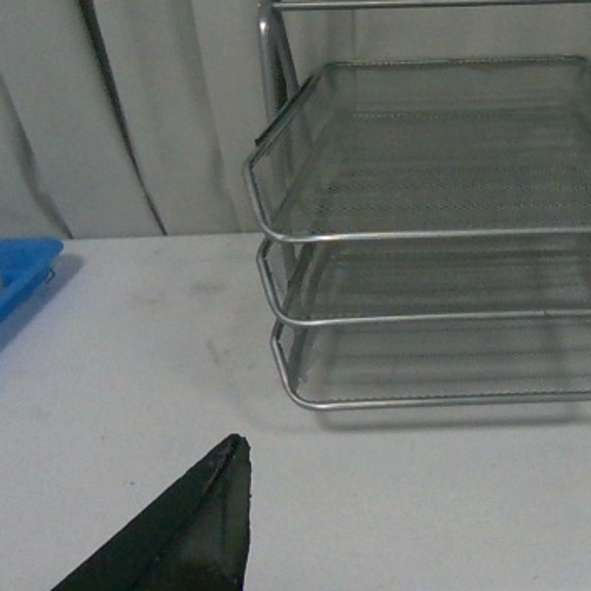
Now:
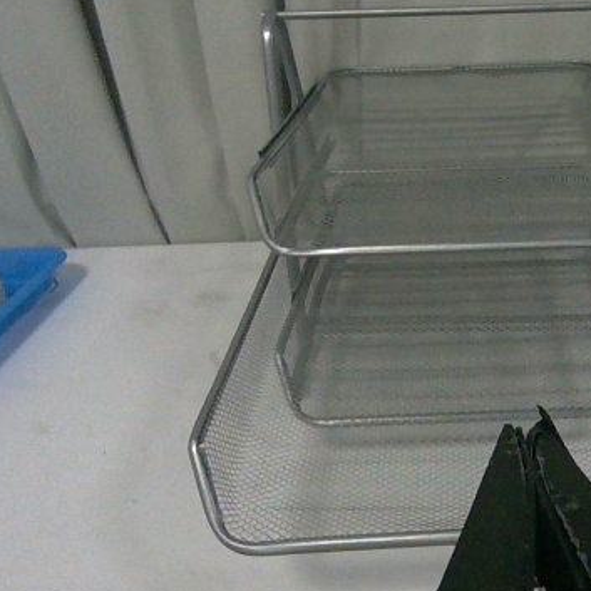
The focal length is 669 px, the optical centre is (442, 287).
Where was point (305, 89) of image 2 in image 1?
[301, 81]
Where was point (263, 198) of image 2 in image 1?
[259, 185]
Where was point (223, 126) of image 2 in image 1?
[219, 118]
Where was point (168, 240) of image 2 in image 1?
[164, 231]
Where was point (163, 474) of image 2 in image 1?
[161, 458]
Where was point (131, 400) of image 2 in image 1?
[129, 388]
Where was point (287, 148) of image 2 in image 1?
[282, 137]
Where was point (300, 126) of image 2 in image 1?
[296, 115]
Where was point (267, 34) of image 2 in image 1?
[263, 25]
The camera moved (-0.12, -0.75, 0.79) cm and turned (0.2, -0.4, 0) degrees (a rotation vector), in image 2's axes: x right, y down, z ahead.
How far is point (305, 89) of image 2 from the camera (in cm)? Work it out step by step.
Same point in image 1: (301, 81)
Lens distortion: small
Corrected for the turn = (301, 81) rotated by (-0.2, 0.4, 0) degrees = (306, 84)
Disparity in y = 84 - 89 = -5 px, too small to triangulate
Depth ≈ 64.2 cm
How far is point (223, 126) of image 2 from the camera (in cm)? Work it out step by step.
Same point in image 1: (219, 118)
Lens distortion: small
Corrected for the turn = (219, 118) rotated by (-0.2, 0.4, 0) degrees = (224, 121)
Disparity in y = 121 - 126 = -5 px, too small to triangulate
Depth ≈ 65.6 cm
